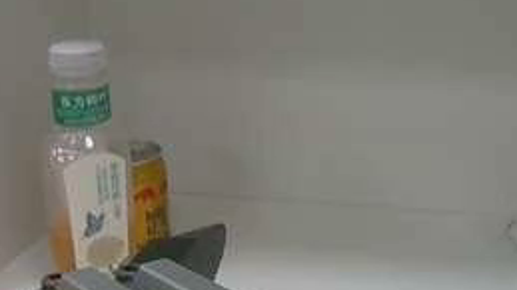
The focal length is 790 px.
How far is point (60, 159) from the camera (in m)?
0.57
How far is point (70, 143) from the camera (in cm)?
57.4
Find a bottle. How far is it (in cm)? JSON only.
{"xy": [84, 187], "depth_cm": 57.1}
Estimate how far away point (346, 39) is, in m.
0.75
